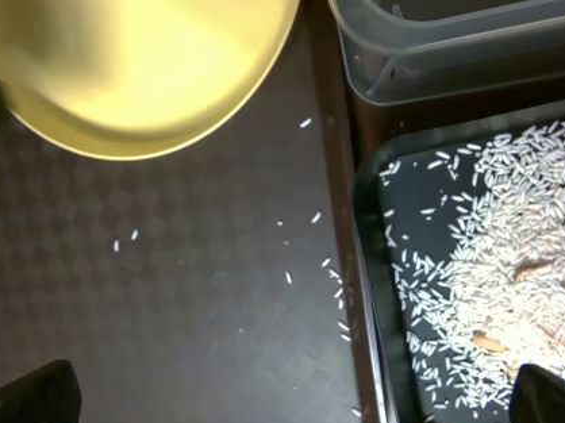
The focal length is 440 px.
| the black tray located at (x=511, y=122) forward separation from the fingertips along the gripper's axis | 12.8 cm |
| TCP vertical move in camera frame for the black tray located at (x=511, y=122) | Up |
